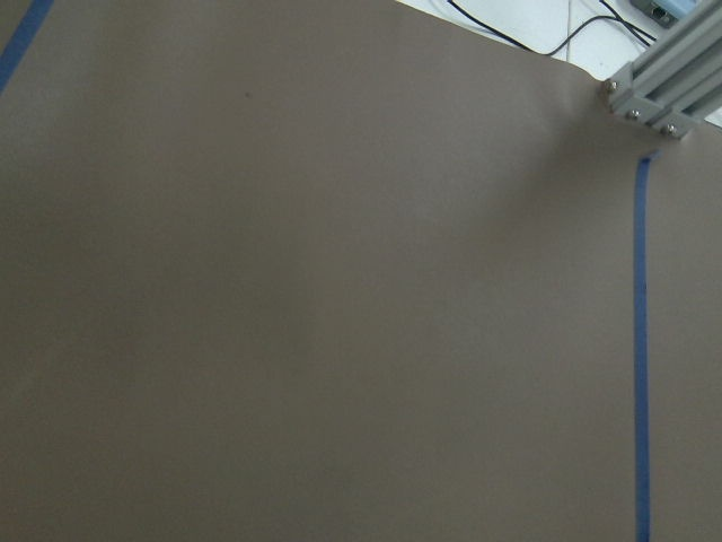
I want to know how far the spot at (700, 379) is from the camera. I need it in millimeters.
336 mm.
Please report the distance between the lens and the spot at (280, 268). I need it in millimeters.
279 mm.
So how far away from us is the spot at (134, 251) in this picture? I need it in millimeters.
260 mm.
The spot at (163, 368) or the spot at (507, 342): which one is nearer the camera?
The spot at (163, 368).
If you stretched a string from the spot at (134, 251) straight to the spot at (700, 379), how long would it be? I need it in millimeters.
348 mm.
Give me the range from the camera to the spot at (425, 372). I need it in millimeters.
284 mm.
How far back from the lens is the spot at (241, 206)? I need it in millimeters.
284 mm.
